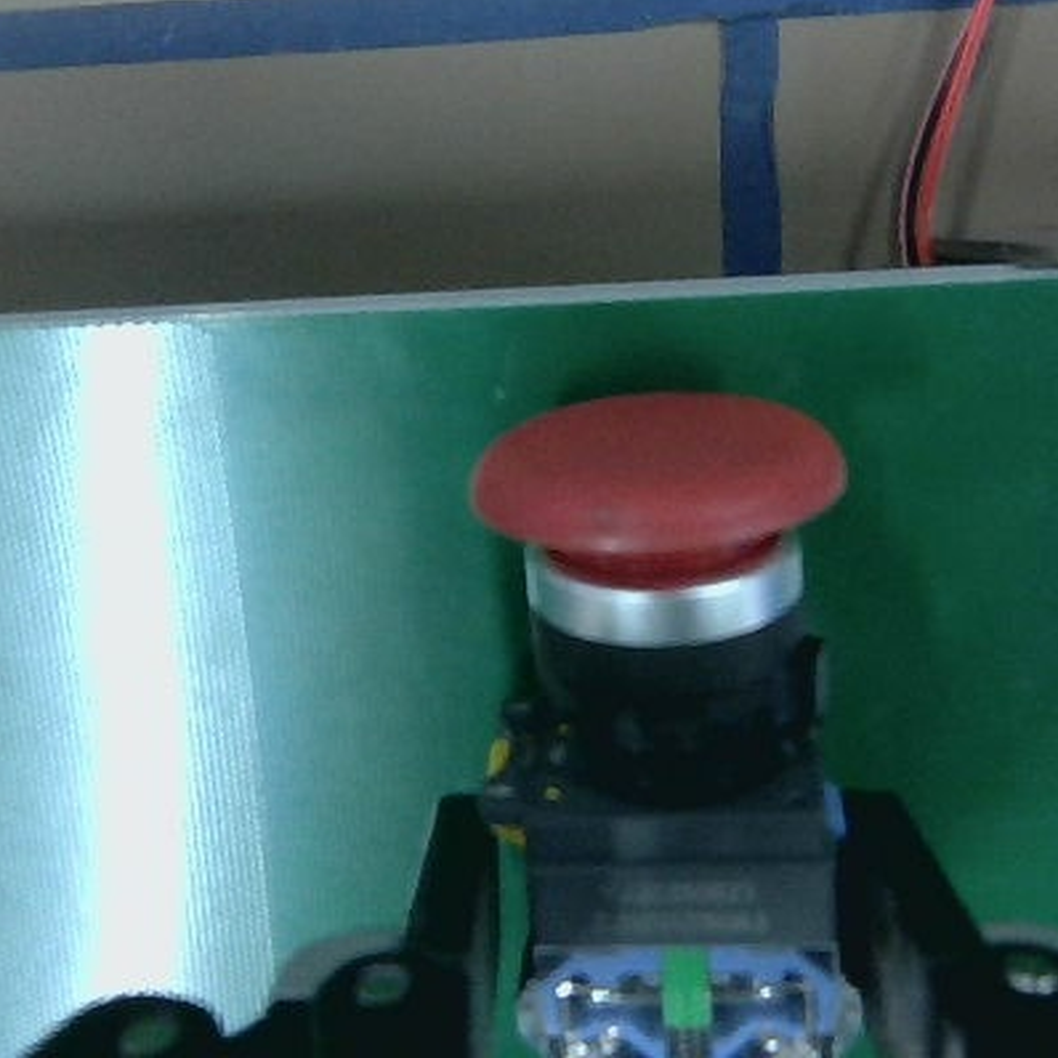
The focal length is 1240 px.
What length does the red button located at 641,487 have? 40 millimeters
